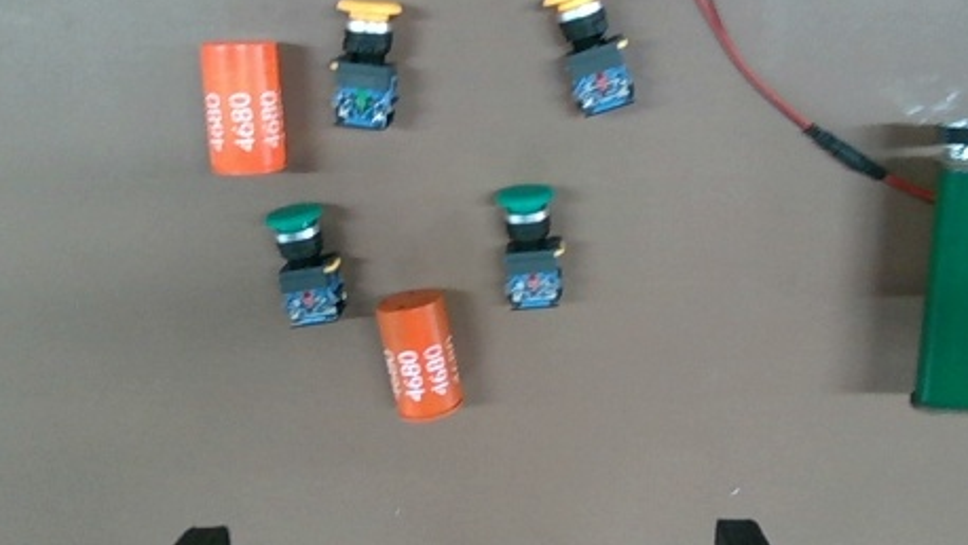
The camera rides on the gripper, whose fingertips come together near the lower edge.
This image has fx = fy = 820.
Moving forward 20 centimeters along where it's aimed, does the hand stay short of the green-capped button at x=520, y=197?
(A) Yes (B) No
A
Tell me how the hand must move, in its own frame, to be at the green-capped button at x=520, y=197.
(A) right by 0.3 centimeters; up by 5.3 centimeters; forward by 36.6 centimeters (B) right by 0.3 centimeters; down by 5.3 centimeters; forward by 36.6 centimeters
A
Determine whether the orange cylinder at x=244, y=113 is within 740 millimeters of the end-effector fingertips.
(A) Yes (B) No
A
